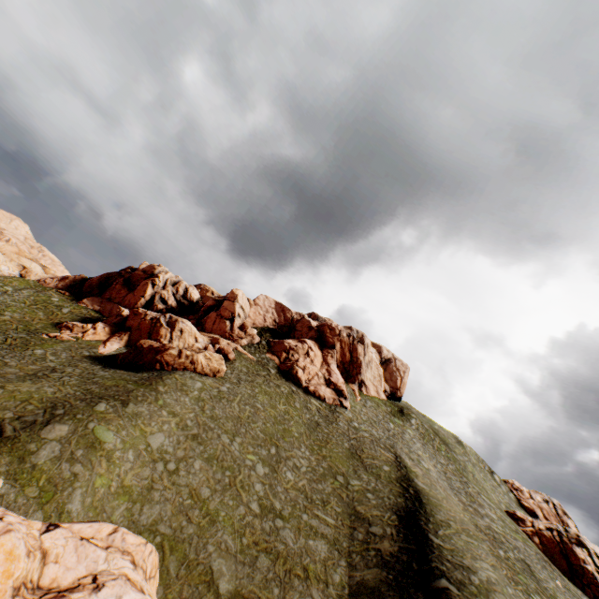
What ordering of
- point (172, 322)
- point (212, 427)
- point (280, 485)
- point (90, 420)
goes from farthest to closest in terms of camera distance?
point (172, 322)
point (212, 427)
point (280, 485)
point (90, 420)

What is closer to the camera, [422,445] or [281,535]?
[281,535]

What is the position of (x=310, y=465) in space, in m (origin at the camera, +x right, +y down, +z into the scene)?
(1.06, 16.29, 29.38)

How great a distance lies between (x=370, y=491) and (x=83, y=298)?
49.2 m

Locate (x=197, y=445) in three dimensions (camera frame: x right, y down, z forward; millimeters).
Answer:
(-8233, 11875, 24281)

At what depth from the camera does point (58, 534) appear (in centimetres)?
1053

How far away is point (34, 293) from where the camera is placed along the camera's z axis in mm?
42500

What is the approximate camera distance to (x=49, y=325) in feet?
121

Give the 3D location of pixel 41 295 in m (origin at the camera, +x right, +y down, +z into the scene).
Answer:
(-37.05, -0.61, 43.03)

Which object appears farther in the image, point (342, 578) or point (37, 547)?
point (342, 578)

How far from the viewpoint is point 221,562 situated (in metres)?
17.1

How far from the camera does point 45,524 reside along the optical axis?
35.1 feet

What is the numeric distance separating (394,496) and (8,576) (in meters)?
27.6

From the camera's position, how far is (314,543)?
20734mm

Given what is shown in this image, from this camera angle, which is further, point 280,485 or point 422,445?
point 422,445

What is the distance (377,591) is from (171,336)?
3378 cm

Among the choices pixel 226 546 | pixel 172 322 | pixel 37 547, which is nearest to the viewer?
pixel 37 547

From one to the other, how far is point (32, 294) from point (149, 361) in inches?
1000

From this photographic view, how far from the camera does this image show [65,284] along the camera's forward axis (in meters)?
47.6

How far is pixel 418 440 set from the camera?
49281mm

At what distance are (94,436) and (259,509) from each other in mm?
12445

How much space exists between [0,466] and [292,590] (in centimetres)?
1697

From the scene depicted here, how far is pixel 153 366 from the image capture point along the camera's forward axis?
31172 mm
